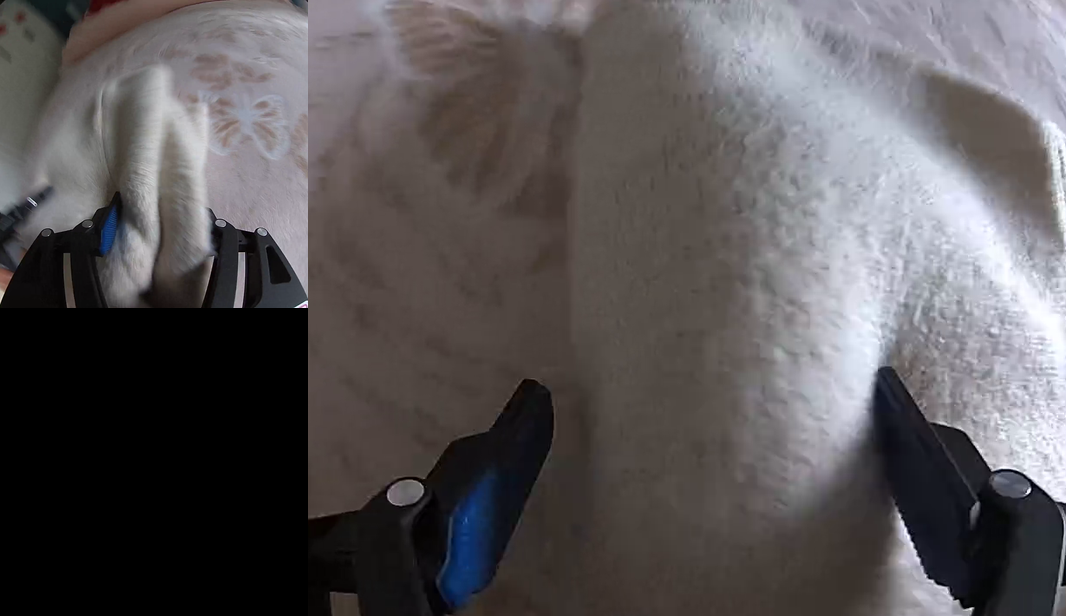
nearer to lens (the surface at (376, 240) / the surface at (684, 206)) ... The surface at (684, 206).
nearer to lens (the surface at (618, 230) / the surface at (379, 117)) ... The surface at (618, 230).
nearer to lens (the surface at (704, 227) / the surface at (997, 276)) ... The surface at (704, 227).
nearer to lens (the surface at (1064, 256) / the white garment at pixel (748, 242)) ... The white garment at pixel (748, 242).
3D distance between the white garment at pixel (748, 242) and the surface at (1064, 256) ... 12.4 centimetres.
